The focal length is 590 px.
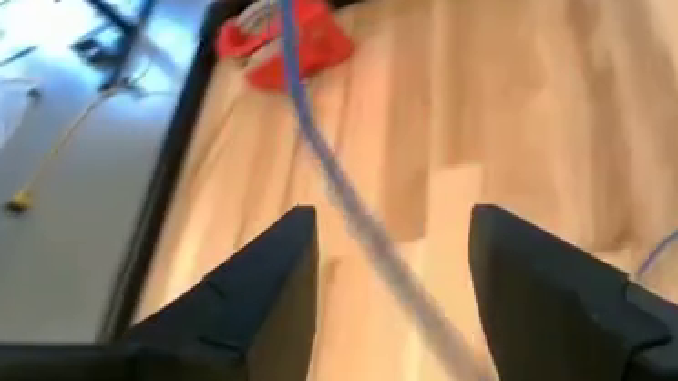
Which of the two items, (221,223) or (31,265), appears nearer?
(221,223)

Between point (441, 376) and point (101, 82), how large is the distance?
9.851ft

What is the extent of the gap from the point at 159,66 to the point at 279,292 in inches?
112.14

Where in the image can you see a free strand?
[356, 212]

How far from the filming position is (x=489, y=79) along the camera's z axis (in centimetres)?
44.1

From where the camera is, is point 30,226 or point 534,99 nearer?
point 534,99

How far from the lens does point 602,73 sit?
389 millimetres

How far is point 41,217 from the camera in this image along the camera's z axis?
2539 millimetres

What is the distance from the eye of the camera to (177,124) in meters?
0.62

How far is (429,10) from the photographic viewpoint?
0.52m

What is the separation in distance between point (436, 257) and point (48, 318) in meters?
2.08

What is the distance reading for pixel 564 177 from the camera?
36.7 centimetres

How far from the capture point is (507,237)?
0.09m

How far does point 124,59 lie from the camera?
2.95 m

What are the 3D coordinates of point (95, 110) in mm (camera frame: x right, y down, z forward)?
(-1188, -393, 2833)

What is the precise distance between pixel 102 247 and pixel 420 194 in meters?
1.98

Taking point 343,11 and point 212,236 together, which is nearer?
point 212,236

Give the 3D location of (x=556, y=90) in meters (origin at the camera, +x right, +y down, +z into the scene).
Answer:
(0.150, -0.069, 0.402)
